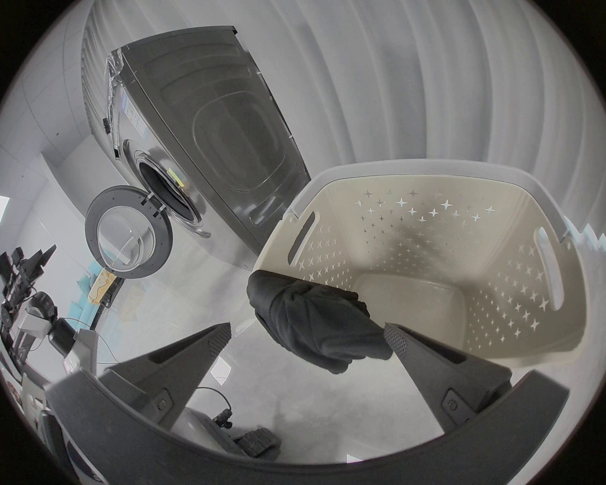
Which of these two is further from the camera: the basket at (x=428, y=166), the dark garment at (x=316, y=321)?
basket
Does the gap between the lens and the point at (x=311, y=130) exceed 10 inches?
yes
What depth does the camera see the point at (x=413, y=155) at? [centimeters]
42.4
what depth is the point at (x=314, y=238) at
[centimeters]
29.8
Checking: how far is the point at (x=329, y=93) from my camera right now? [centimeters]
40.0
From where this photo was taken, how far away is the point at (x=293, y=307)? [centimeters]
13.5
